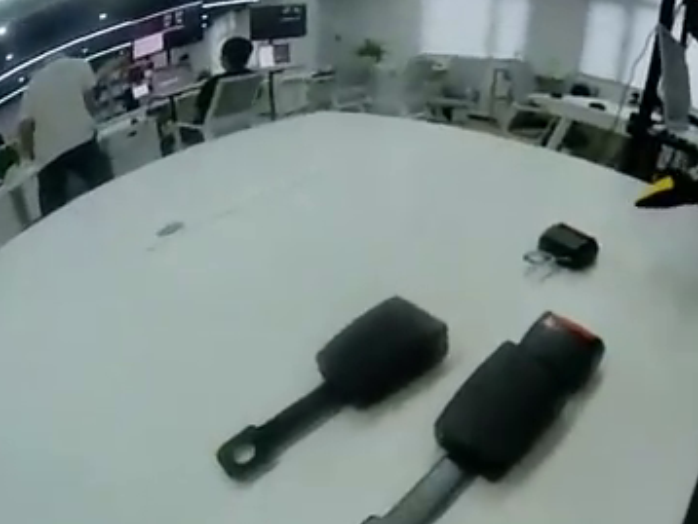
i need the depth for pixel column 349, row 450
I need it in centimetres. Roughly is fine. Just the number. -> 20
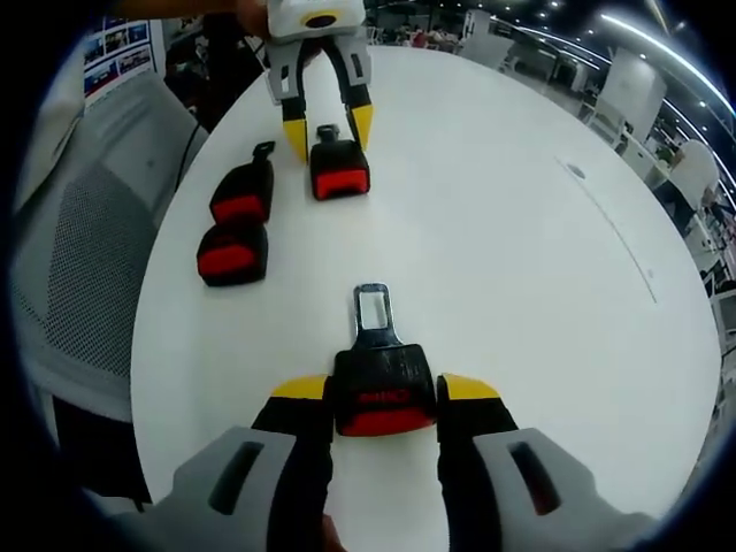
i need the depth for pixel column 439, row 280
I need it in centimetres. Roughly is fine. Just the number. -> 17
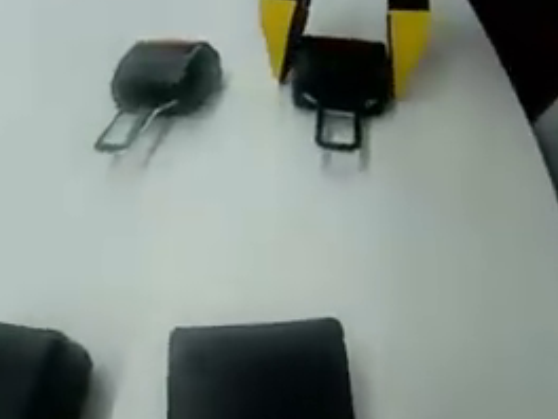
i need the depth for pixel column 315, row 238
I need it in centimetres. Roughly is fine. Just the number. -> 17
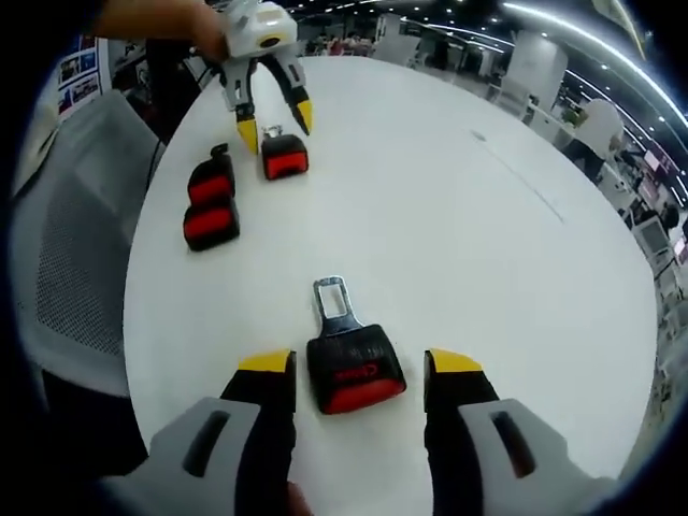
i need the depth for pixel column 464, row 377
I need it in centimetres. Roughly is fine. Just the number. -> 8
